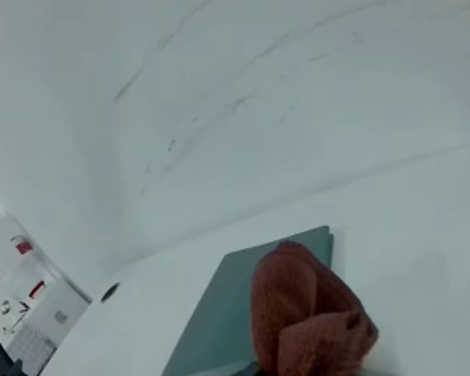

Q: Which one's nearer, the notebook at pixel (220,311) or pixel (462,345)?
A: Pixel (462,345).
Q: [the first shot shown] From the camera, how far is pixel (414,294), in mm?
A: About 120 millimetres.
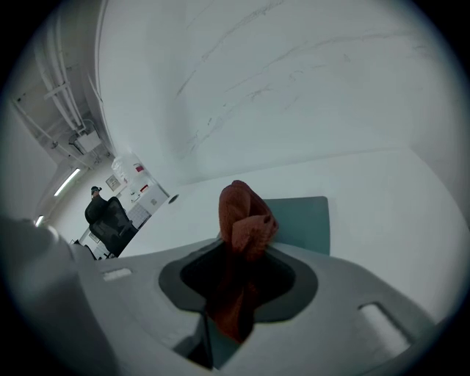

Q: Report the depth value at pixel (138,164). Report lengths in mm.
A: About 1008 millimetres.
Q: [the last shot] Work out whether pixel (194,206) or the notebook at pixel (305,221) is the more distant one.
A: Pixel (194,206).
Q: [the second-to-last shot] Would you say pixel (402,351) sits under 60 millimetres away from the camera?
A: No.
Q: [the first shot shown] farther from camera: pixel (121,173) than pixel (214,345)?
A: Yes.
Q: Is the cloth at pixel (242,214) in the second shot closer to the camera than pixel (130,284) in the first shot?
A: Yes.
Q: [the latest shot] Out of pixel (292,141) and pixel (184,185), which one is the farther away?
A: Pixel (184,185).
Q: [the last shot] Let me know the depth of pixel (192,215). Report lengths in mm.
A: About 295 millimetres.
